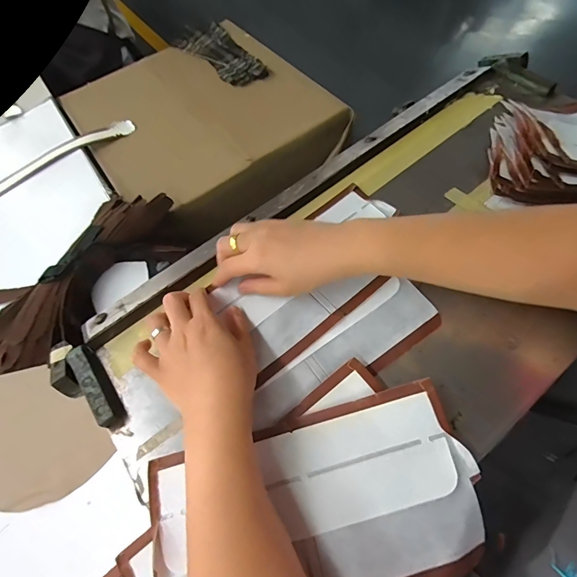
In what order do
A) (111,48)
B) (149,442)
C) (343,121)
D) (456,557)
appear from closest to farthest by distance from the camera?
(456,557)
(149,442)
(343,121)
(111,48)

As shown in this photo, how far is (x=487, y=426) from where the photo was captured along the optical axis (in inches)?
11.40

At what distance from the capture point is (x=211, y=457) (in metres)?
0.244

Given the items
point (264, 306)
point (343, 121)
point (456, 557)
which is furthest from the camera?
point (343, 121)

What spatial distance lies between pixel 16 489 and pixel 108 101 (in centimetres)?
72.8

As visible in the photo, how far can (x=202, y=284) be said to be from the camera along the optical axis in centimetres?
37.2

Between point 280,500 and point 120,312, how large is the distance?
22.0 centimetres

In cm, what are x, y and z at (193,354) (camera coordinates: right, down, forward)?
(-7.3, 5.1, 28.5)

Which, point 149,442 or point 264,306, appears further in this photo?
point 264,306

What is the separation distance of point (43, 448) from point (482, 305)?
0.504m

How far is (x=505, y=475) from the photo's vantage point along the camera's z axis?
365 millimetres

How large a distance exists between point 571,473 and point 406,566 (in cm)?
21.1

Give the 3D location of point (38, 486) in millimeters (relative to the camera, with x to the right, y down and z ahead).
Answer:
(-282, 223, 419)

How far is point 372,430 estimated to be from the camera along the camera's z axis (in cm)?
28.5

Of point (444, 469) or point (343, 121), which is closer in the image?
point (444, 469)

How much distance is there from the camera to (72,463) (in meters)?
0.428

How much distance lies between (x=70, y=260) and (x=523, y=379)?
545mm

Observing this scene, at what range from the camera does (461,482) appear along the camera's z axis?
0.261m

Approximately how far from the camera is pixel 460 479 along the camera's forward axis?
26.1 centimetres

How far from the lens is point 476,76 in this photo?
19.13 inches

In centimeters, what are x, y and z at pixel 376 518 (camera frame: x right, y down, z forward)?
(6.1, 16.0, 25.8)

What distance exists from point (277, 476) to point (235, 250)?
0.613ft

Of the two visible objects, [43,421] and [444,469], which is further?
[43,421]
